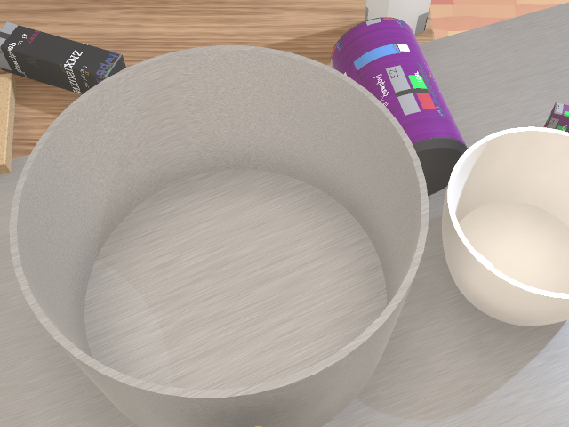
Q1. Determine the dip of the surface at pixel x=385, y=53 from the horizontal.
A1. 8 degrees

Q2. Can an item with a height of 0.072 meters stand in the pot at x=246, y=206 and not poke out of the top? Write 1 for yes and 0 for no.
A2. 1

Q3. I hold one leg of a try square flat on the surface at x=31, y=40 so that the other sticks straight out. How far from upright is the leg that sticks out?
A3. 0 degrees

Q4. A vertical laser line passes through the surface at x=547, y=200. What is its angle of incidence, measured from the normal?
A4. 72 degrees

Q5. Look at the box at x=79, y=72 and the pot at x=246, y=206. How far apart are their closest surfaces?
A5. 0.091 meters

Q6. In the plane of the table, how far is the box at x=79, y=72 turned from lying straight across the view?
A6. 21 degrees

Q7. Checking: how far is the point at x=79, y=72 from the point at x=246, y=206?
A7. 0.169 meters

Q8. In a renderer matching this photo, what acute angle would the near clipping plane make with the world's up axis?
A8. 58 degrees

